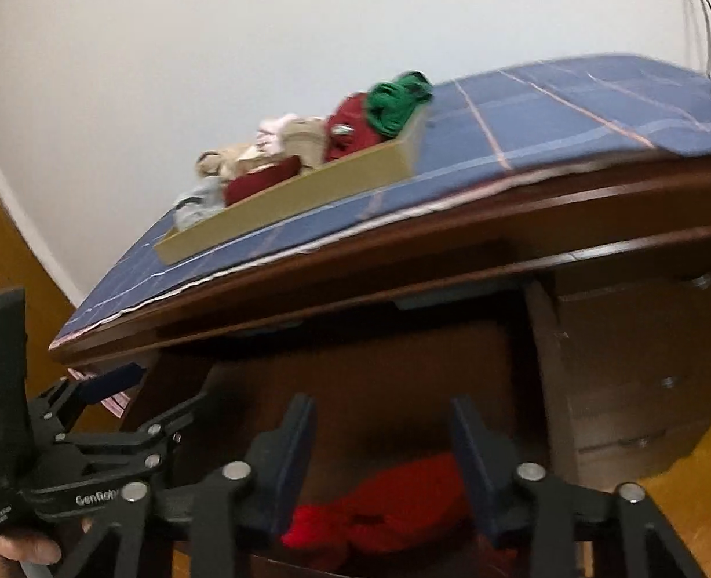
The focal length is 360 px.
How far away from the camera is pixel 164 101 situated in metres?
0.714

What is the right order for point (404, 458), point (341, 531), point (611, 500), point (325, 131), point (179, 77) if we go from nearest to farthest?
1. point (611, 500)
2. point (341, 531)
3. point (404, 458)
4. point (325, 131)
5. point (179, 77)

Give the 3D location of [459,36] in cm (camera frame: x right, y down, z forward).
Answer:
(18.7, -48.6, 53.7)

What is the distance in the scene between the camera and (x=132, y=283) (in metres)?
0.413

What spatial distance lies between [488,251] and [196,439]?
1.174ft

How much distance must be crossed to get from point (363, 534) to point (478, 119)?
0.359 m

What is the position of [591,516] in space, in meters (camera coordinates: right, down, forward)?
(0.053, 0.051, 0.055)

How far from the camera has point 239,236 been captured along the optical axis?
31.6 centimetres

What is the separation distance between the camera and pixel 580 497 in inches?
2.42

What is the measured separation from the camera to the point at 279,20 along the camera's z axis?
56.5 cm

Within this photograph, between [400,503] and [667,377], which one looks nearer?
[400,503]

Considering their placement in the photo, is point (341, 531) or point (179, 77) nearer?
point (341, 531)

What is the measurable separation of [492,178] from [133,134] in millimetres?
983

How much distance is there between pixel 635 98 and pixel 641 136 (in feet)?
0.435

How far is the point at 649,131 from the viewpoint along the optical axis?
0.163 meters

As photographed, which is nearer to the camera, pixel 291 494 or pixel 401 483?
pixel 291 494

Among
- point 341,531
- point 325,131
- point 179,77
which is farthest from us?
point 179,77

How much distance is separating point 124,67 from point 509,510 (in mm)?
1070

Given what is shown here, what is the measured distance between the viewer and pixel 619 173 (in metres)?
0.151

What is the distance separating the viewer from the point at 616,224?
0.515 ft

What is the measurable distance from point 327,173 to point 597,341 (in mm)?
277

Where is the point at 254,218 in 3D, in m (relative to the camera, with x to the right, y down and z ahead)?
(-0.089, -0.062, 0.301)

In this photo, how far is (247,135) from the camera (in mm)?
759
